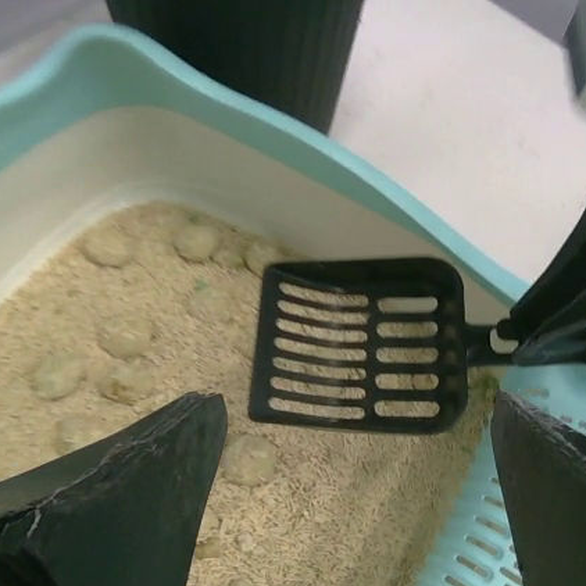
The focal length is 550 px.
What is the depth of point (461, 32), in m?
0.65
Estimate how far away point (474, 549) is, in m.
0.31
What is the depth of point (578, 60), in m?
0.16
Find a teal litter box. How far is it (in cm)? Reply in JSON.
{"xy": [111, 125], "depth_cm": 39.9}
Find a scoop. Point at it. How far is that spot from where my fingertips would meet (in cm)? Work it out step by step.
Where the fingertips would meet: at (352, 405), depth ≈ 14.9 cm
Scoop: at (368, 347), depth ≈ 31.3 cm
Forward = object depth - fingertip depth = 31.3 - 14.9 = 16.4 cm
Right of the fingertips ≈ 1.0 cm
Down from the fingertips ≈ -1.3 cm
Total distance = √(forward² + right² + down²) = √(16.4² + 1.0² + (-1.3)²) = 16.5 cm
